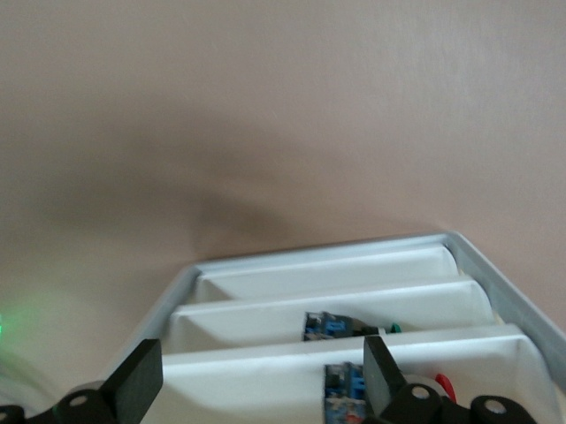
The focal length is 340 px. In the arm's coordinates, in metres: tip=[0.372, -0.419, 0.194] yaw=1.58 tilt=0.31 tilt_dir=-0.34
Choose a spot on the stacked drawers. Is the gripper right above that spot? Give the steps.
Stacked drawers: pixel (335, 305)
Going straight down, the gripper lands at: (296, 204)
Error right in the image ≈ 0.040 m
Error up in the image ≈ -0.054 m
Image right, in the arm's axes = (cos(yaw), sin(yaw)) = (cos(1.58), sin(1.58)) = (-0.009, 1.000)
Image up, in the arm's axes = (-sin(yaw), cos(yaw)) = (-1.000, -0.009)
Move = error right · image right + error up · image up = 0.040 · (-0.009, 1.000) + (-0.054) · (-1.000, -0.009) = (0.054, 0.040) m
Target = tip + move = (0.372, -0.419) + (0.054, 0.040) = (0.426, -0.379) m
Length of the move = √(0.054² + 0.040²) = 0.067 m
Lined up (within 0.02 m)? 0.067 ≥ 0.02, so no
